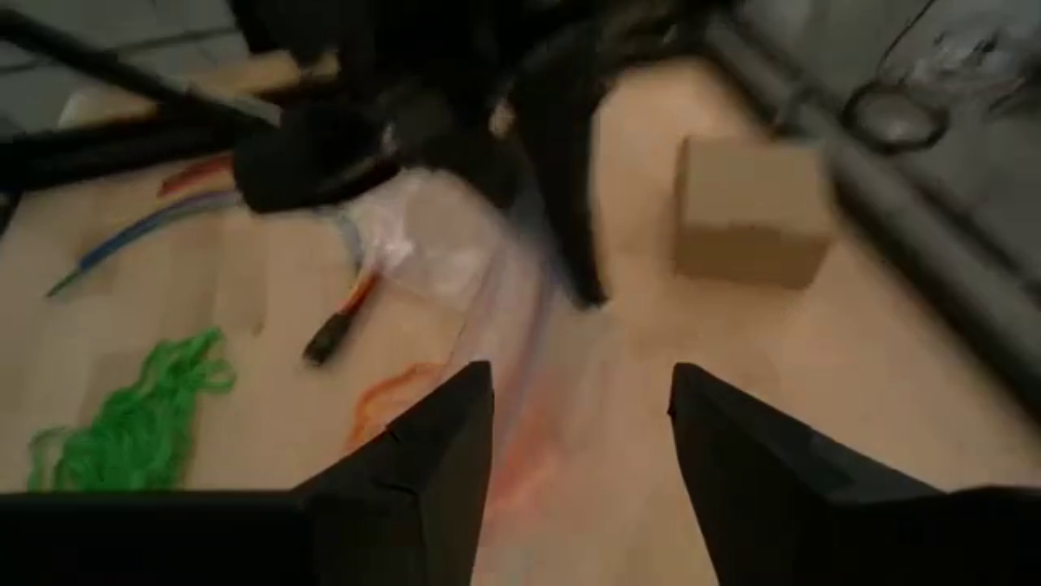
* **width (the cardboard box) (inches):** 4.2
